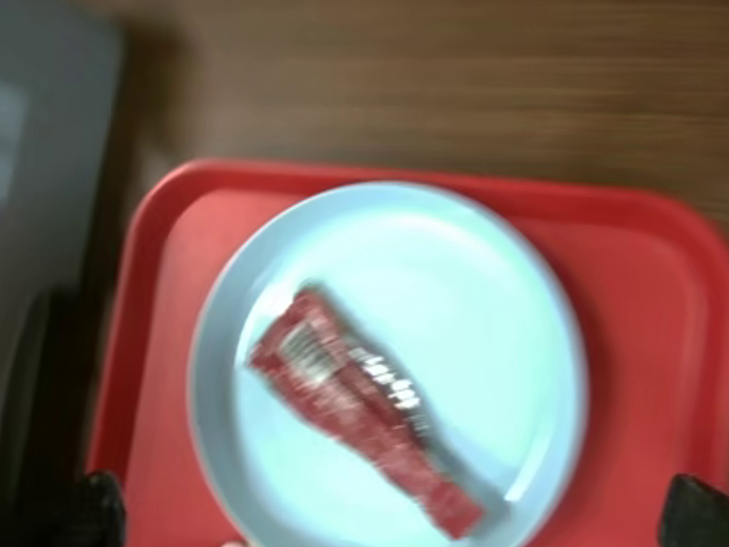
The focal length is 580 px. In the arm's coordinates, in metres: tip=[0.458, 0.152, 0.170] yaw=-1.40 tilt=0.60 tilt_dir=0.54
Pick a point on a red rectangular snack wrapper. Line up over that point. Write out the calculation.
Red rectangular snack wrapper: at (299, 354)
Where the gripper would land: (485, 415)
Gap right in the image ≈ -0.088 m
Gap up in the image ≈ 0.026 m
Image right, in the arm's axes = (cos(yaw), sin(yaw)) = (cos(-1.40), sin(-1.40)) = (0.170, -0.985)
Image up, in the arm's axes = (-sin(yaw), cos(yaw)) = (0.985, 0.170)
Move = gap right × image right + gap up × image up = -0.088 × (0.170, -0.985) + 0.026 × (0.985, 0.170) = (0.011, 0.091) m
Goal = tip + move = (0.458, 0.152) + (0.011, 0.091) = (0.469, 0.243) m
Length of the move = √(0.011² + 0.091²) = 0.092 m
Already lined up (within 0.02 m)? 0.092 ≥ 0.02, so no
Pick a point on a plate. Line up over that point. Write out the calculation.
Plate: at (438, 281)
Where the gripper would land: (485, 415)
Gap right in the image ≈ -0.020 m
Gap up in the image ≈ 0.060 m
Image right, in the arm's axes = (cos(yaw), sin(yaw)) = (cos(-1.40), sin(-1.40)) = (0.170, -0.985)
Image up, in the arm's axes = (-sin(yaw), cos(yaw)) = (0.985, 0.170)
Move = gap right × image right + gap up × image up = -0.020 × (0.170, -0.985) + 0.060 × (0.985, 0.170) = (0.056, 0.030) m
Goal = tip + move = (0.458, 0.152) + (0.056, 0.030) = (0.514, 0.182) m
Length of the move = √(0.056² + 0.030²) = 0.064 m
Already lined up (within 0.02 m)? 0.064 ≥ 0.02, so no
